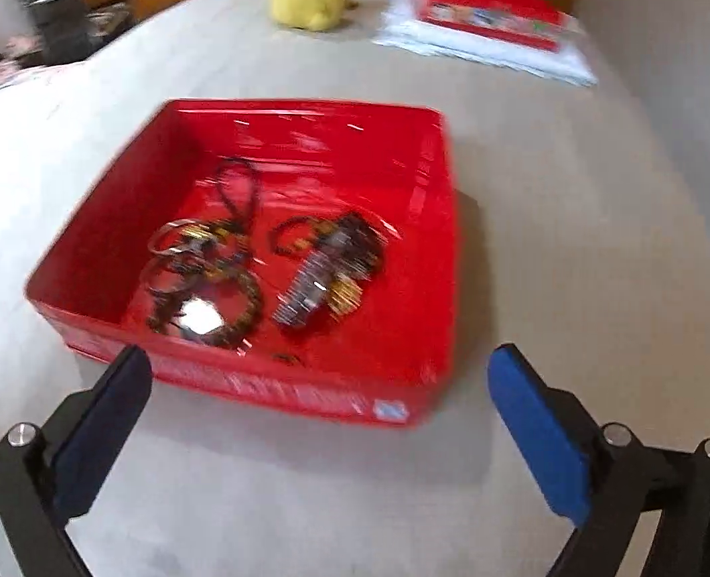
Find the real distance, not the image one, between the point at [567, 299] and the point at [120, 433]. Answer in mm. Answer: Somewhere around 292 mm.
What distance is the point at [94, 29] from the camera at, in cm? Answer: 162.2 cm or so.
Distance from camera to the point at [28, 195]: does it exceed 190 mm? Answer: yes
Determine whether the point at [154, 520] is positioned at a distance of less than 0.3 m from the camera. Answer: yes
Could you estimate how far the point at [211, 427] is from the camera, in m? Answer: Maybe 0.223 m.
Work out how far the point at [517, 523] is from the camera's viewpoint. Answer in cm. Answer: About 19.1 cm from the camera.
